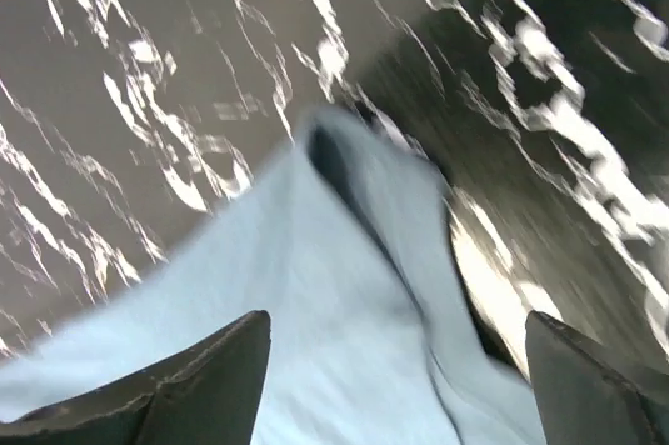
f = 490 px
The fabric at <398, 441>: nearer than 0.086 m to the end effector's fingertips? (yes/no) Answer: No.
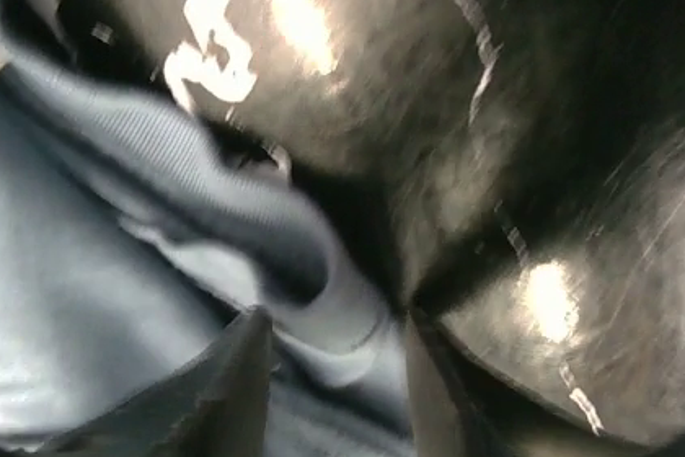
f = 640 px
The fabric at <41, 222>: nearer than 0.031 m to the end effector's fingertips? (yes/no) Answer: No.
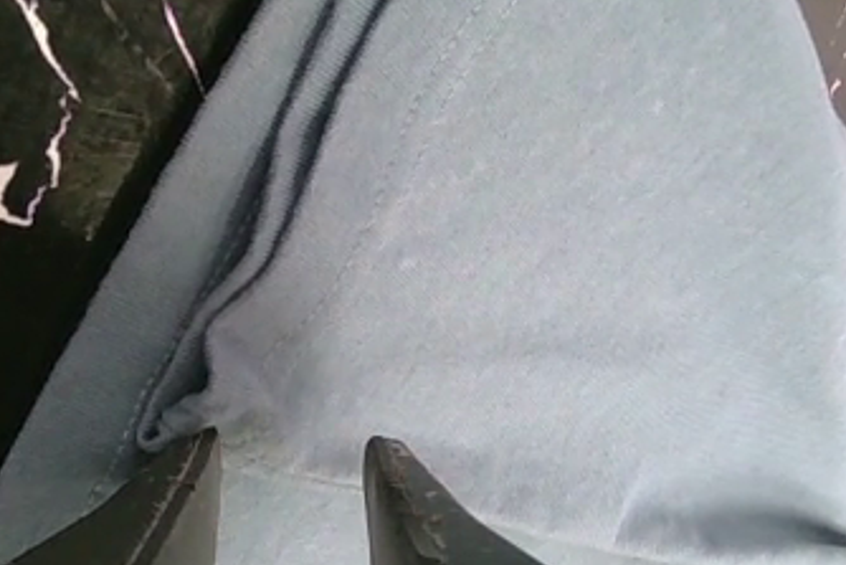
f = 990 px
The fabric at <515, 201>: nearer than 0.04 m to the end effector's fingertips? (yes/no) Answer: No.
